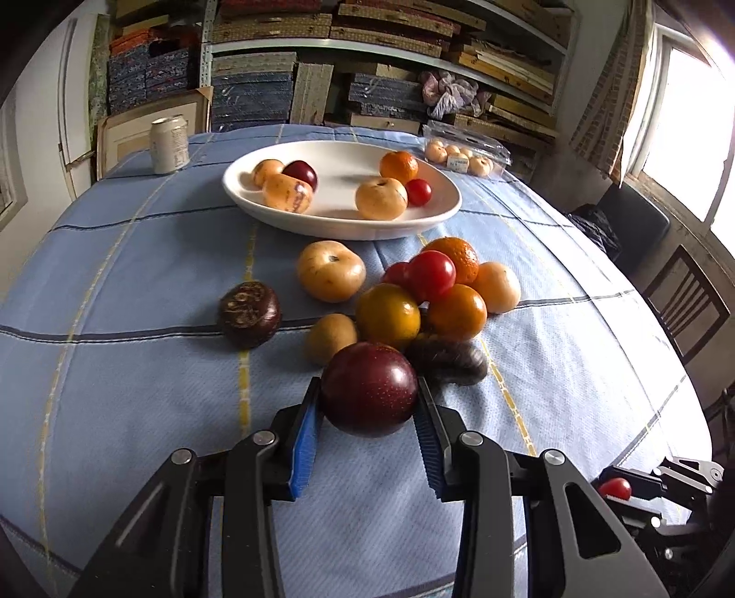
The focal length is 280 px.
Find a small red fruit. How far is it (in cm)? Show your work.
Pixel: (430, 273)
Edge pixels: (409, 290), (450, 259)
Apparent span = sqrt((450 - 409)**2 + (290 - 259)**2) = 51 px
Physical span ~ 3.0 cm
Distance = focal length * physical span / apparent span = 280 * 3.0 / 51 = 16.5 cm
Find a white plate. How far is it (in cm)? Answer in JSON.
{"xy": [343, 164], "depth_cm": 35.5}
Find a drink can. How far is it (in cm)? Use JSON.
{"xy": [169, 142], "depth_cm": 27.9}
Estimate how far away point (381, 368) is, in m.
0.101
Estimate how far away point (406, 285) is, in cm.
16.3
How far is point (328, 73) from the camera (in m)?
0.952
